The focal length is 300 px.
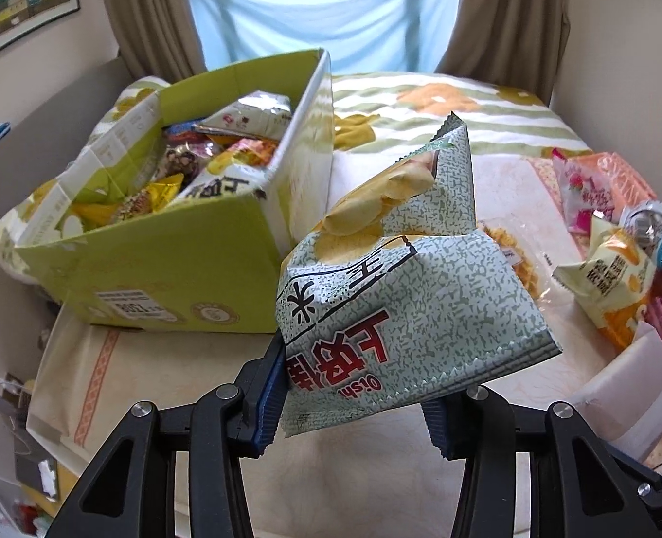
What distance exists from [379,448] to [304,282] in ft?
0.41

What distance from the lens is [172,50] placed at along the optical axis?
1.02 metres

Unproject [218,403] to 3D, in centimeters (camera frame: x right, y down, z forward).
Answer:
(-3.2, 3.8, 7.4)

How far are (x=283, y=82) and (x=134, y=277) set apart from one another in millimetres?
302

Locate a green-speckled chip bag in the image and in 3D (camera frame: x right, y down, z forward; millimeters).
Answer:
(417, 313), at (20, 11, 69)

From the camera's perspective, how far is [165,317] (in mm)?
189

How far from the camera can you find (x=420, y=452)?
0.486 feet

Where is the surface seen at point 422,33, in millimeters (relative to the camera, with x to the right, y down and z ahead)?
(415, -1126, 1055)

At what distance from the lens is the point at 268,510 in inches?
5.25

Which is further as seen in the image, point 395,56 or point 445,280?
point 395,56

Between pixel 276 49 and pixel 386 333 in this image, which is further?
pixel 276 49

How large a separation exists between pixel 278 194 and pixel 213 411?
0.09 m

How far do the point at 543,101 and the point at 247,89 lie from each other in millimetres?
1342

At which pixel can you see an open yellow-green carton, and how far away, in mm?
[169,264], 139 mm

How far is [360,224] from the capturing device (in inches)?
3.89

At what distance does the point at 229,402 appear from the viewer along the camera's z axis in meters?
0.07

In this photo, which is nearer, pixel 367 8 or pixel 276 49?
pixel 367 8

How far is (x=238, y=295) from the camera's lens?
16.4 cm

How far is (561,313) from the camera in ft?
0.62
